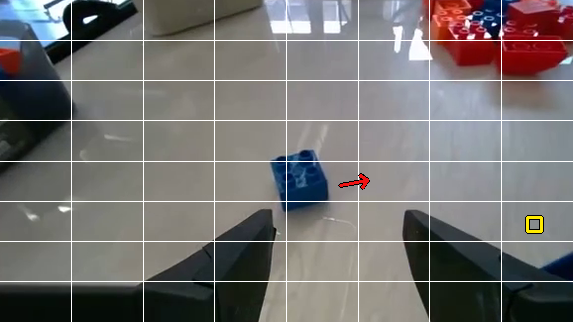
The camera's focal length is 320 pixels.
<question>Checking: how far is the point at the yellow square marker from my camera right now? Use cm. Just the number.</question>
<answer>18.0</answer>
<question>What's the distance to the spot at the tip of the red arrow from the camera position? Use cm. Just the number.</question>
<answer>22.2</answer>
